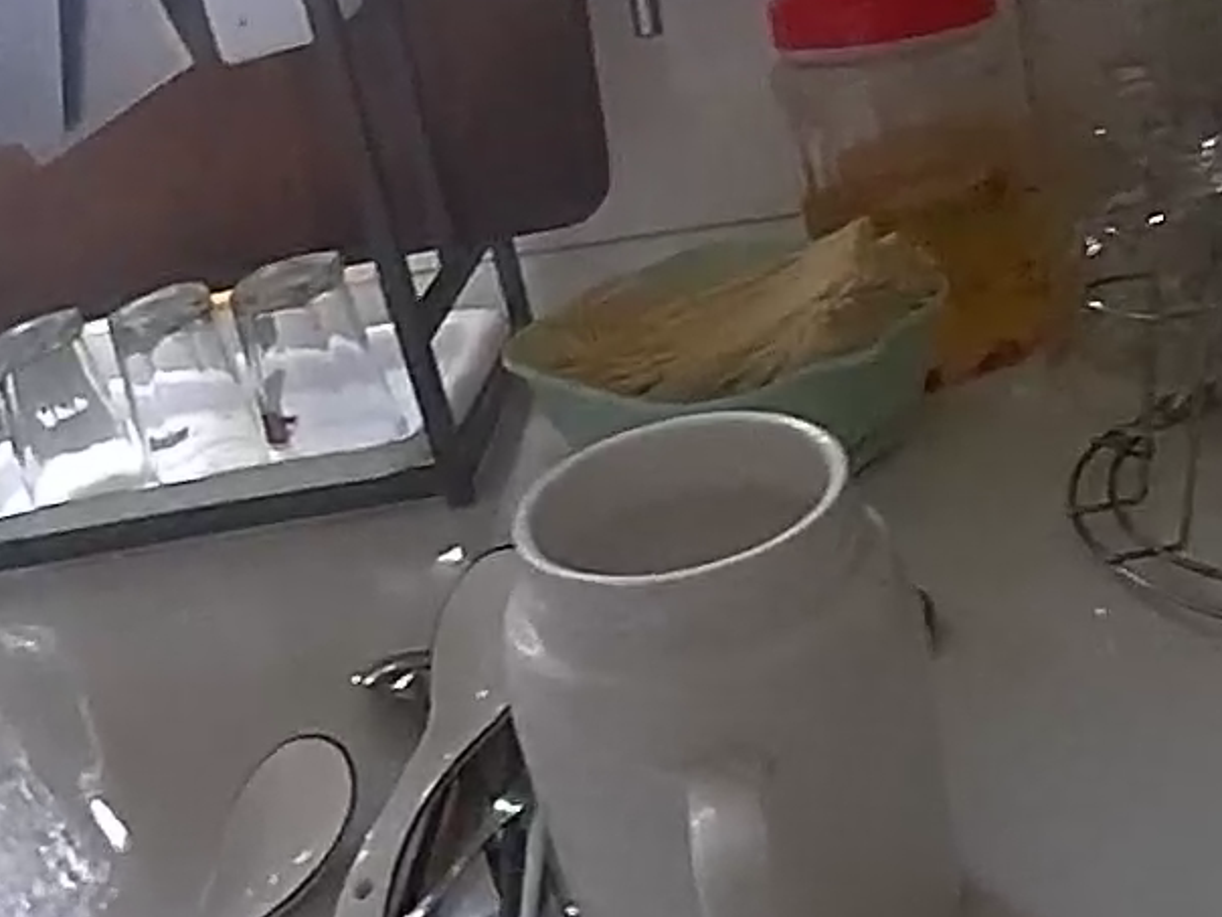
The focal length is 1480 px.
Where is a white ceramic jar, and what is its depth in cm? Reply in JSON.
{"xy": [713, 632], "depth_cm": 26.8}
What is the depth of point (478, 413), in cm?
61.8
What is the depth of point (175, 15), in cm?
50.2
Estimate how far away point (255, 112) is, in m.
0.59
